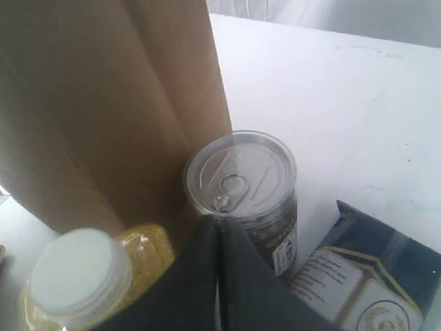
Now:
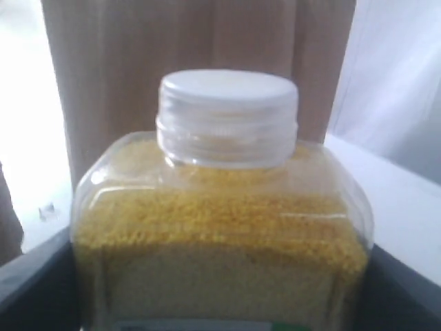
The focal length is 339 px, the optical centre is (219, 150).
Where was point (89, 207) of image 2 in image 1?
moved
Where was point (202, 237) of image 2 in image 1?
out of view
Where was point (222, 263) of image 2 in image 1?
out of view
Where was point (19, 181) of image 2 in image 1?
out of view
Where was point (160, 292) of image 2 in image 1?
out of view
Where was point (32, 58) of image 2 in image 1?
out of view
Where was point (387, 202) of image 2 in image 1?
[327, 75]
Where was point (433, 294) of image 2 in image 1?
on the gripper
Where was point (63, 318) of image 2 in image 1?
on the gripper
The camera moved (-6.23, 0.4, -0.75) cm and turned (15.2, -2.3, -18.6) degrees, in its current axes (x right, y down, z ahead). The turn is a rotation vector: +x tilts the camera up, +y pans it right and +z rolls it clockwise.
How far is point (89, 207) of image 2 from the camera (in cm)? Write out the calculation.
Same point in image 1: it moved, so can't triangulate
Depth ≈ 9.0 cm
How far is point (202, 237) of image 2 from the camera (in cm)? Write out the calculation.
Same point in image 1: out of view, so can't triangulate
Depth ≈ 7.8 cm
